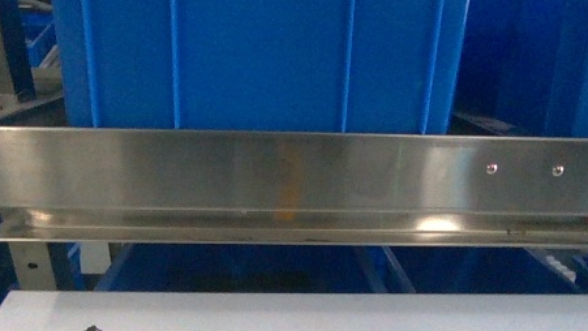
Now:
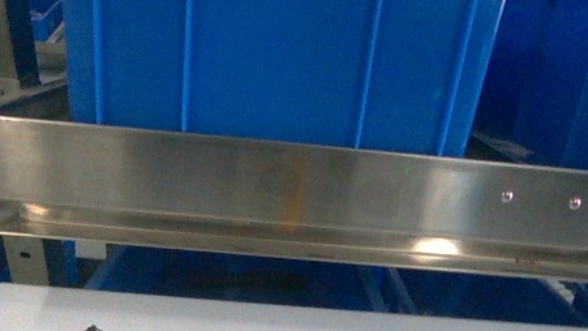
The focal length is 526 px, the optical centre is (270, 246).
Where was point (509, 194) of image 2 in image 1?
[493, 166]
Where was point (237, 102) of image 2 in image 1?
[226, 96]
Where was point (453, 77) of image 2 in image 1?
[429, 57]
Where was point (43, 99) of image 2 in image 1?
[40, 112]
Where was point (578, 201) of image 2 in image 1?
[560, 168]
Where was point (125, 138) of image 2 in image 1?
[122, 139]
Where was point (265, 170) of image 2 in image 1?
[257, 159]
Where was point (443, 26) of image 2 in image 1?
[416, 9]
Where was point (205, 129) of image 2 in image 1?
[197, 125]
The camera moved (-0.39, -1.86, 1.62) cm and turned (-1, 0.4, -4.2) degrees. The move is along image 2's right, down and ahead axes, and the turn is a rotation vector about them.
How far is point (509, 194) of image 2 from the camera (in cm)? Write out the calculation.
Match in image 1: (493, 166)
Lens distortion: small
Corrected for the turn = (493, 166) rotated by (1, -0.4, 4.2) degrees = (495, 173)
Parallax in y = 173 − 194 = -21 px
Pixels from centre = 173 − 246 = -73 px
Depth = (focal length × move down − pixels from centre × move ahead) ÷ parallax = (526 × (-1.86) − (-73) × 1.62) ÷ (-21) = (-978.36 − (-118.26)) ÷ (-21) = -860.1 ÷ (-21) = 41.0 cm
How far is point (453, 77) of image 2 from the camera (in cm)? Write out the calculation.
Match in image 1: (429, 57)
Lens distortion: small
Corrected for the turn = (429, 57) rotated by (1, -0.4, 4.2) degrees = (440, 59)
Parallax in y = 59 − 77 = -18 px
Pixels from centre = 59 − 246 = -187 px
Depth = (focal length × move down − pixels from centre × move ahead) ÷ parallax = (526 × (-1.86) − (-187) × 1.62) ÷ (-18) = (-978.36 − (-302.94)) ÷ (-18) = -675.42 ÷ (-18) = 37.5 cm
